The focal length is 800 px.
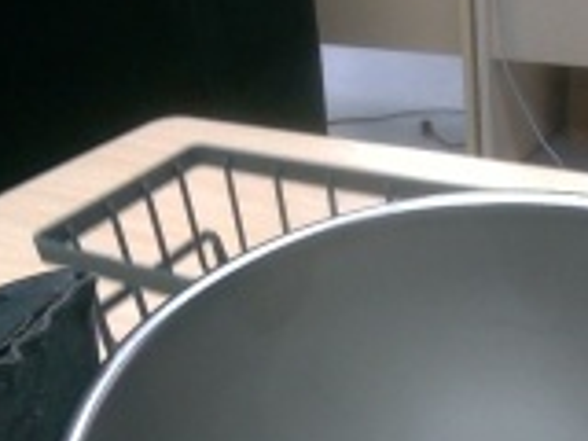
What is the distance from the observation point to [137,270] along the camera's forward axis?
0.896 ft

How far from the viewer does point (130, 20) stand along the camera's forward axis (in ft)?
4.776

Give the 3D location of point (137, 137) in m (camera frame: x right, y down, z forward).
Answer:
(-0.131, -0.070, 0.705)

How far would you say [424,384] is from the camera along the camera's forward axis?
0.369 feet

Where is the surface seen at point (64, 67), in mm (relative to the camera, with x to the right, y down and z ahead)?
(-371, -249, 1362)

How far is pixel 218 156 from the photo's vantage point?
1.173ft

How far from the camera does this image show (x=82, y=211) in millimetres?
319

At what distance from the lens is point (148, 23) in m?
1.486

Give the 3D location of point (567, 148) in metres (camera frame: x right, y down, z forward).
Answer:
(0.733, -0.192, 2.078)

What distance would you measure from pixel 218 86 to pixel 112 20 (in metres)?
0.275

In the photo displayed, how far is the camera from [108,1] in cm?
141.2

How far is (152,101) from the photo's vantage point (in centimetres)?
152.7

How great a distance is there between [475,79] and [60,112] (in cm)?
94.9

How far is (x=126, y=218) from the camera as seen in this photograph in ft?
1.868
